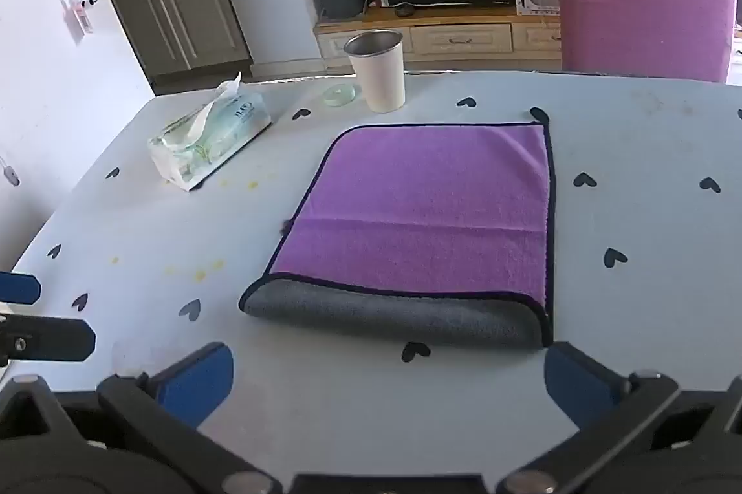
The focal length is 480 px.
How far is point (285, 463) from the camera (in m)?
0.362
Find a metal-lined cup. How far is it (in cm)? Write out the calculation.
Position in the image: (376, 53)
Endpoints: (355, 72), (403, 69)
Size in pixels = √((403 - 355)² + (72 - 69)²) = 48 px
Real size ≈ 6.7 cm
Depth = focal length × real size / size in pixels = 480 × 6.7 / 48 = 67.0 cm
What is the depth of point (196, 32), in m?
2.483
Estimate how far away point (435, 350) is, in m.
0.416
